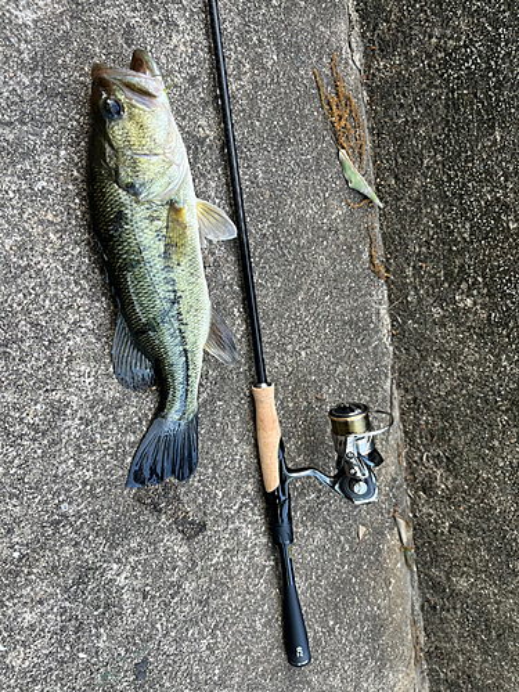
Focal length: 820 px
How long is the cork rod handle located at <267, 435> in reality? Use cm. Roughly 11.0 centimeters.
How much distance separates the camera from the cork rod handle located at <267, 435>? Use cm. Roughly 86.8 centimeters.
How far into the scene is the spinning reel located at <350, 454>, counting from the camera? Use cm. Roughly 89.3 centimeters.
